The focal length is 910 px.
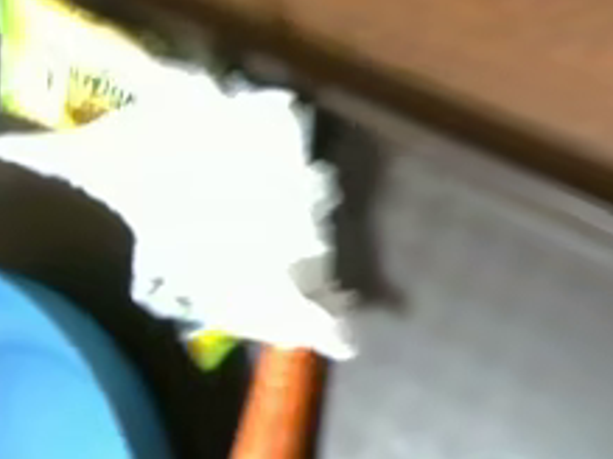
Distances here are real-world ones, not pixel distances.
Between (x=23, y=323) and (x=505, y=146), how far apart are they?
20.6 cm

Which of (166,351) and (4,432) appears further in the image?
(4,432)

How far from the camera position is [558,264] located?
28.4cm

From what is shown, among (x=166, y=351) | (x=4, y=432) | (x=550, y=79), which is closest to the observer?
(x=550, y=79)

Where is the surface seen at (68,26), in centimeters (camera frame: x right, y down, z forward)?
(-8.3, -7.2, 33.6)

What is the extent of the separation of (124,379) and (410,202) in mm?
119

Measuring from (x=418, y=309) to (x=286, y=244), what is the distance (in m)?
0.052

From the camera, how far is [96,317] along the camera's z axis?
14.79 inches

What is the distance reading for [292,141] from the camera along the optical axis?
0.296 metres

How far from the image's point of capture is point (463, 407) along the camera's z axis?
0.989 feet

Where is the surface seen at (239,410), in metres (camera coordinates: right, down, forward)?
(-0.023, 0.066, 0.342)

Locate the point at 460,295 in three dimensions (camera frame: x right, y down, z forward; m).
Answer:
(0.052, 0.022, 0.300)

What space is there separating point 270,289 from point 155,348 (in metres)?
0.078

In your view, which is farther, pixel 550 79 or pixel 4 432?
pixel 4 432

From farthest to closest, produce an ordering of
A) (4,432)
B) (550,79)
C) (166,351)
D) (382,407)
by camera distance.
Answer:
(4,432)
(166,351)
(382,407)
(550,79)

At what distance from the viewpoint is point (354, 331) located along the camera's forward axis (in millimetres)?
320

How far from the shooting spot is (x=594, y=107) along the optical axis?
279 mm

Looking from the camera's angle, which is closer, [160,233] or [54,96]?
[160,233]

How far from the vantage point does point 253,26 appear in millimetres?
339

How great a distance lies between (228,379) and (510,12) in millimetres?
167

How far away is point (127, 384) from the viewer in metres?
0.335

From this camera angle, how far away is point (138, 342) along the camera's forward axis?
36.5 centimetres
